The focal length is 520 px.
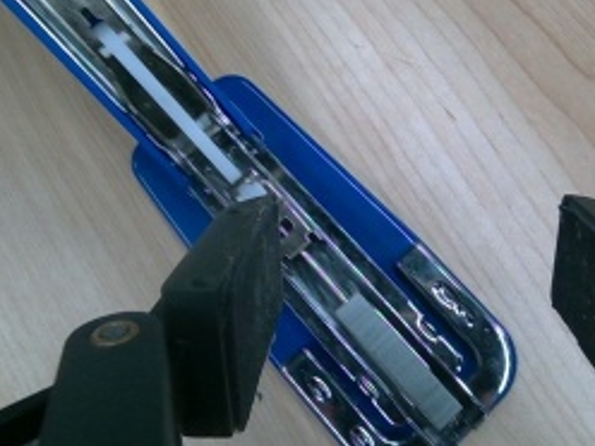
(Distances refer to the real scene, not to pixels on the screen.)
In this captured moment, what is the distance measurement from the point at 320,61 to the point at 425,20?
0.040 meters

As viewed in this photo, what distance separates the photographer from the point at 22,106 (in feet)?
0.649

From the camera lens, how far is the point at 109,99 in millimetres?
146

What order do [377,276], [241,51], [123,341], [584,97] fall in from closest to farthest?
1. [123,341]
2. [377,276]
3. [584,97]
4. [241,51]

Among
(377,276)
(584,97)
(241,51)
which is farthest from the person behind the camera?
(241,51)

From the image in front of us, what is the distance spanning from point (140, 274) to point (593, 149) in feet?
0.503

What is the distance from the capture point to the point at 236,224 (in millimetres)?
90

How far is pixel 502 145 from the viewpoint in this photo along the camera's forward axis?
164mm

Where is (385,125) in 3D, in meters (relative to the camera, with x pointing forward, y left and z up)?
(0.173, -0.030, 0.033)

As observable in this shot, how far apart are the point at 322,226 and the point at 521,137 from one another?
7.6cm

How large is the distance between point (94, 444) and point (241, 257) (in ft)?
0.105

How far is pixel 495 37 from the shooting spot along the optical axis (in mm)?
172

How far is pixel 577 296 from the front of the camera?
0.282 feet

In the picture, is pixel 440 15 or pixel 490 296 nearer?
pixel 490 296

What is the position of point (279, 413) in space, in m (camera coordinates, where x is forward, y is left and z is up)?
(0.161, 0.005, -0.057)

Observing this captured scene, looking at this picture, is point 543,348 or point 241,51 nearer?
point 543,348

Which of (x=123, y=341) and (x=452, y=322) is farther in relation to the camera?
(x=452, y=322)

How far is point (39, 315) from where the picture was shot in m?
0.181

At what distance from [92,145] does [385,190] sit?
101mm

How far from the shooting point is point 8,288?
185 mm

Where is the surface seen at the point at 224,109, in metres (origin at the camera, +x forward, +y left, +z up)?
(0.147, 0.019, 0.031)

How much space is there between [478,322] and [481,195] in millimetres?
45

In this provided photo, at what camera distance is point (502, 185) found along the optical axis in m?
0.162
